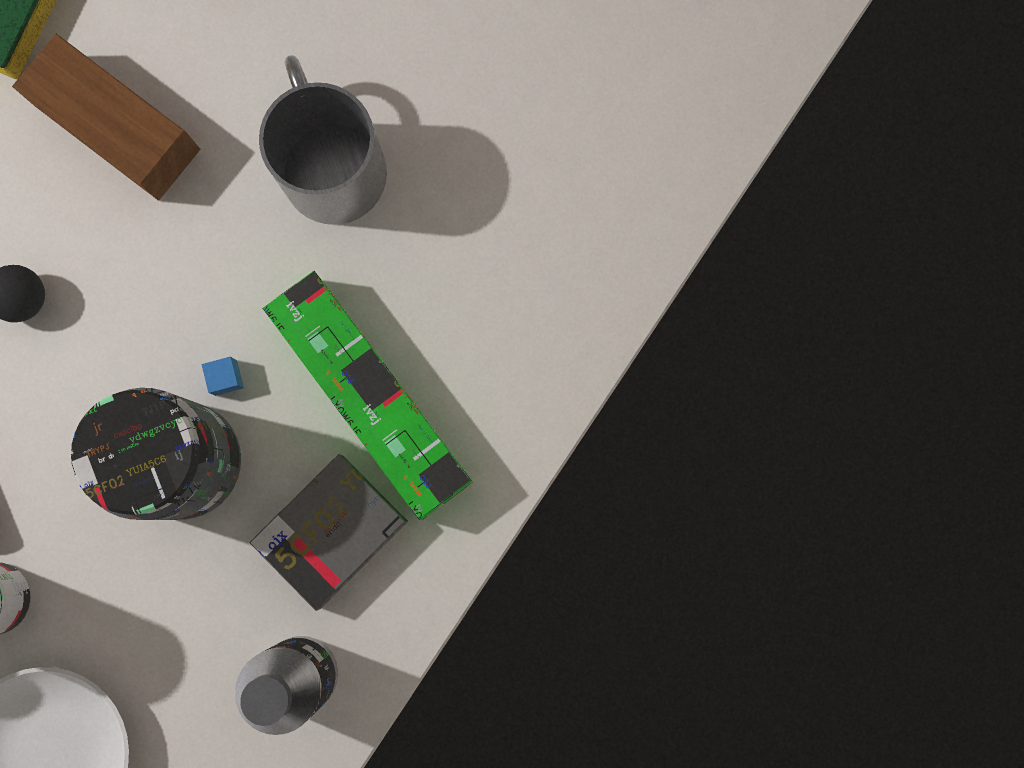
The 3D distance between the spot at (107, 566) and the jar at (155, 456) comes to 163mm.
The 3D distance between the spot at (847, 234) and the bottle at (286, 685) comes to 1286mm.
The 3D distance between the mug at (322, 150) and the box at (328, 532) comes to 292mm.
